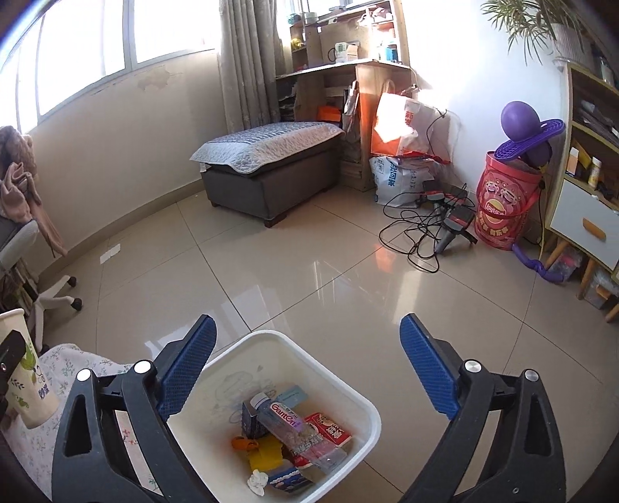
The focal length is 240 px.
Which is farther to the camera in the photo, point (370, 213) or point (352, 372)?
point (370, 213)

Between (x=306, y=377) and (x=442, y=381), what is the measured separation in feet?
0.96

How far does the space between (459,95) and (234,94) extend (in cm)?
128.1

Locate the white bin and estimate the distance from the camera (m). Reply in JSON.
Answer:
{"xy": [339, 384], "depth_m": 0.247}

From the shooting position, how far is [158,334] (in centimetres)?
64.0

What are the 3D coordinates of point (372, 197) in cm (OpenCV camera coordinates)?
(32.7, -28.8, 118.8)

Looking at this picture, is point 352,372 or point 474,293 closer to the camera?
point 352,372

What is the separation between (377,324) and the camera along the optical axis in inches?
24.00

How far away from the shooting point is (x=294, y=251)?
0.90 meters

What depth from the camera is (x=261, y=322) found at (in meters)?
0.66

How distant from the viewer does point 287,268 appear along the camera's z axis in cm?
83.1

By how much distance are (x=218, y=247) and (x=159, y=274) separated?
11.80 inches

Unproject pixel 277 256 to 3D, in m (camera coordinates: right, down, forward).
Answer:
(-0.121, 0.012, 0.891)

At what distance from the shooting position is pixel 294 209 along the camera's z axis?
1173 millimetres

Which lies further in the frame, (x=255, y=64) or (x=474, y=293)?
(x=255, y=64)

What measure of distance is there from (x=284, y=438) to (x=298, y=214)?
954 millimetres

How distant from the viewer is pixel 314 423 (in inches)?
13.76

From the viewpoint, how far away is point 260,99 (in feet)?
4.37
